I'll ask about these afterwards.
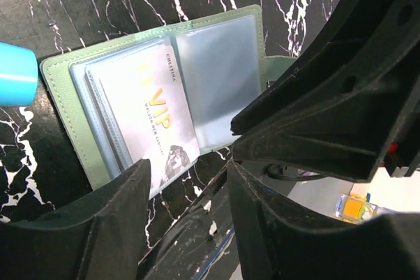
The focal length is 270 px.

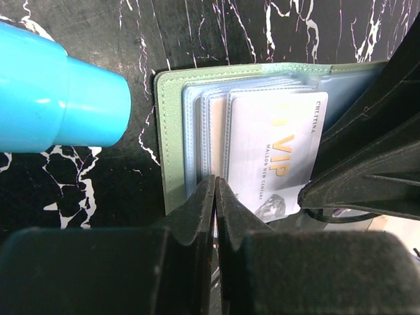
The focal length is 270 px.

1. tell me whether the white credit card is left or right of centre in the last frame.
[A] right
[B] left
[A]
